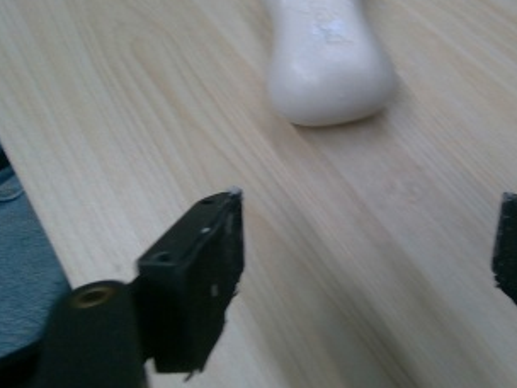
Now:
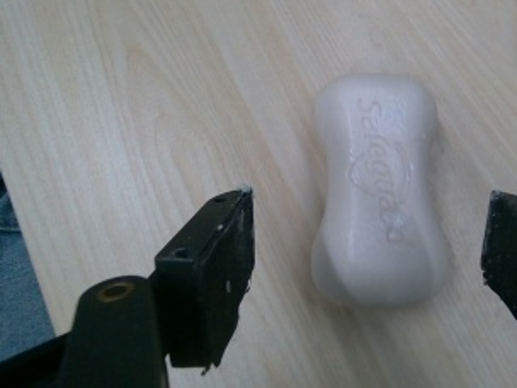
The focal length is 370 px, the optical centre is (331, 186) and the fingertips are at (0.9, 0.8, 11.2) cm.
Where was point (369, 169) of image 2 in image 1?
out of view
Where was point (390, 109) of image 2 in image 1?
out of view
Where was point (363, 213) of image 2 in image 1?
[302, 28]
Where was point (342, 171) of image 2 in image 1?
[280, 3]
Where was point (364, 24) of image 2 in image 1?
out of view
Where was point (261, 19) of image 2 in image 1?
out of view
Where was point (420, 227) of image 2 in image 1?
[356, 30]
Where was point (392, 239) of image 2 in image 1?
[331, 42]
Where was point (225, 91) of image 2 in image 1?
out of view
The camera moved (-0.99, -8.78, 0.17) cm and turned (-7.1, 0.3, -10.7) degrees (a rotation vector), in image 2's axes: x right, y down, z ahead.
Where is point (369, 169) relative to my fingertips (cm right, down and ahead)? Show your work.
Match in image 1: out of view, so can't triangulate
Depth by eye ≈ 13.4 cm
Right of the camera = (x − centre x) × depth / focal length = (369 − 331) × 13.4 / 370 = 1.4 cm
Down from the camera = (y − centre y) × depth / focal length = (169 − 186) × 13.4 / 370 = -0.6 cm
Offset = (right, down, depth) − fingertips = (1.4, -0.6, 13.4) − (0.9, 0.8, 11.2) = (0.5, -1.4, 2.2) cm
Would the fingertips close on that exact spot? no
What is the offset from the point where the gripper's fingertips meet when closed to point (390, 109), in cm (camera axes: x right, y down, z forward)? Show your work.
Match in image 1: out of view, so can't triangulate
Depth by eye ≈ 13.9 cm
Right of the camera = (x − centre x) × depth / focal length = (390 − 331) × 13.9 / 370 = 2.2 cm
Down from the camera = (y − centre y) × depth / focal length = (109 − 186) × 13.9 / 370 = -2.9 cm
Offset = (right, down, depth) − fingertips = (2.2, -2.9, 13.9) − (0.9, 0.8, 11.2) = (1.3, -3.7, 2.7) cm
Would the fingertips close on that exact spot? no
